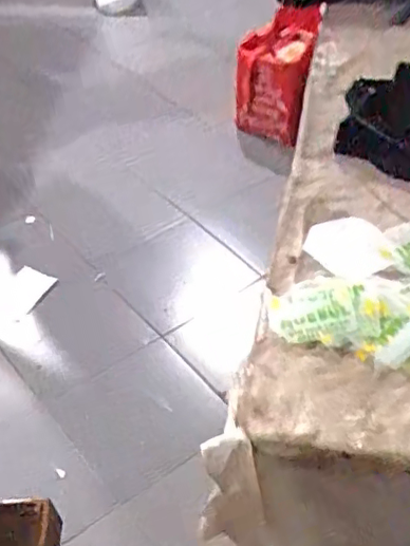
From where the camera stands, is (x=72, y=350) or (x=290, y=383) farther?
(x=72, y=350)

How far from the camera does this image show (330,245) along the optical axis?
2.297 ft

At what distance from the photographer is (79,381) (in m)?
1.852

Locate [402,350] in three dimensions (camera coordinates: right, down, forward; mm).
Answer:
(182, 71, 569)

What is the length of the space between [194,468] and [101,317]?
618mm

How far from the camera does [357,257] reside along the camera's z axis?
0.672m

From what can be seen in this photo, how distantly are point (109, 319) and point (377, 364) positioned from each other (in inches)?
55.06

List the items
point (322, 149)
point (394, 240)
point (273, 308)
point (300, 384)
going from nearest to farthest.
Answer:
point (300, 384) < point (273, 308) < point (394, 240) < point (322, 149)

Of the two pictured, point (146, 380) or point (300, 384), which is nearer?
point (300, 384)

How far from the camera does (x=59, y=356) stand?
73.68 inches

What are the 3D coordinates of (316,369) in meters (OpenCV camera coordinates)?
(0.102, 0.088, 0.565)

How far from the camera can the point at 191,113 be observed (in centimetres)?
244.6

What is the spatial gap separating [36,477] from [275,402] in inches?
46.47

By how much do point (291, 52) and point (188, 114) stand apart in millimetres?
411

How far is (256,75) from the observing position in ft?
7.631

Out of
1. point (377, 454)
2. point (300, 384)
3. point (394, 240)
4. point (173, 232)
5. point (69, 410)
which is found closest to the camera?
point (377, 454)

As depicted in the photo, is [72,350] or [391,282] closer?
[391,282]

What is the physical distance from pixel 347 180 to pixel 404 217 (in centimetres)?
9.4

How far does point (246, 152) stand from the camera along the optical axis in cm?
254.8

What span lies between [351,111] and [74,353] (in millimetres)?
1242

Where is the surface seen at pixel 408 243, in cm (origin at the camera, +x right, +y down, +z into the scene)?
(21.9, -2.9, 68.6)

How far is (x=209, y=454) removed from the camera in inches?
20.80

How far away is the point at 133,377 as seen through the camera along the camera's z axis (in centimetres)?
183.5
